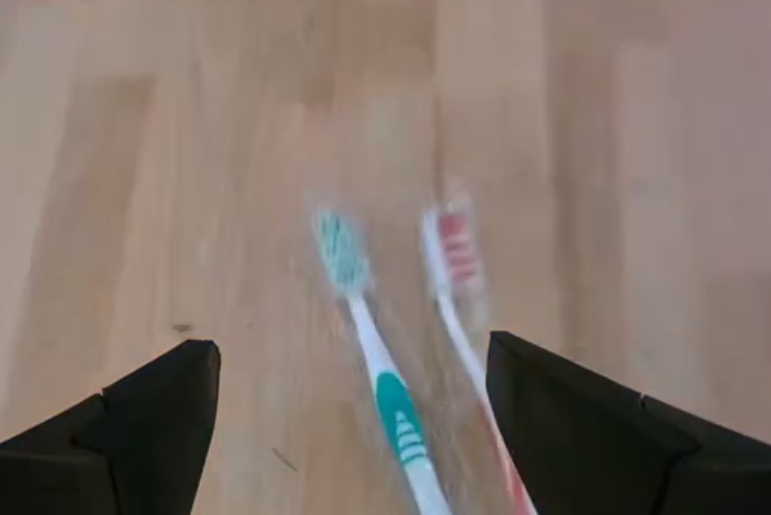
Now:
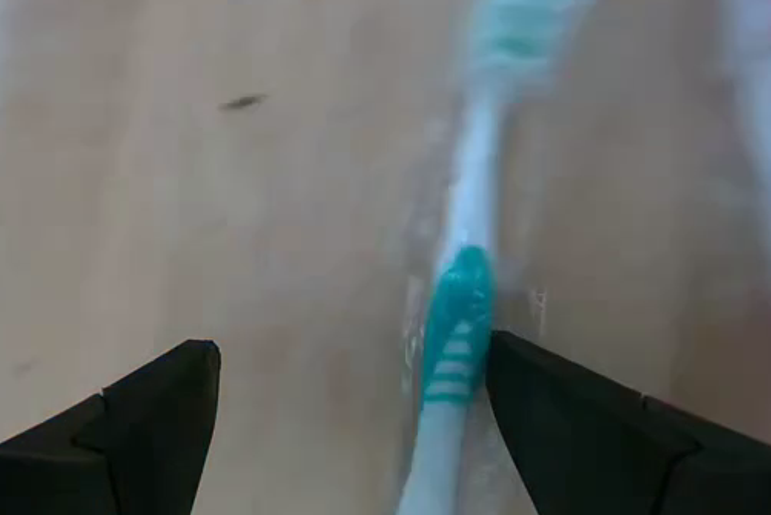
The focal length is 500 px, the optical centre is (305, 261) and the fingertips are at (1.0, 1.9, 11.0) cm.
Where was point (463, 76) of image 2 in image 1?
[327, 297]
